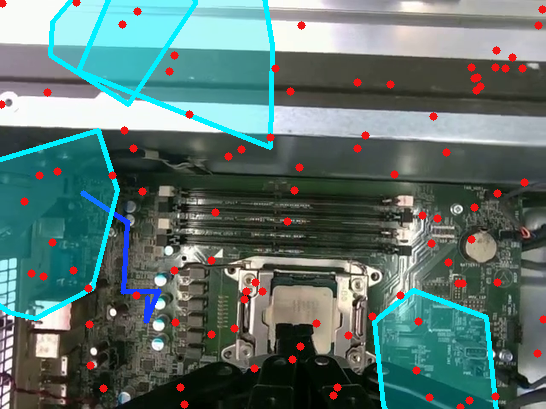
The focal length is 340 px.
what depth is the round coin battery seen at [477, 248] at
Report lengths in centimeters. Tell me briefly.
Around 21.5cm.

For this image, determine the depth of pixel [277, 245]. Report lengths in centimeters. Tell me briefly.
22.2cm, roughly.

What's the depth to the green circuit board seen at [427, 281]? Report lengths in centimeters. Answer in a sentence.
The depth is 22.1cm.

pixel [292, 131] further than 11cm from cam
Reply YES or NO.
NO

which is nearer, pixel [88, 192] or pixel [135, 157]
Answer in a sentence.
It looks like pixel [135, 157] is nearer.

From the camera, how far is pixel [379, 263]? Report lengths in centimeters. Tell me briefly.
Estimated at 22.2cm.

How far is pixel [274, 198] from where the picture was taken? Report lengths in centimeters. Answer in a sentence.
I'd say 22.2cm.

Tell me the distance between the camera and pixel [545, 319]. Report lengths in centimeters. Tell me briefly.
Estimated at 23.3cm.

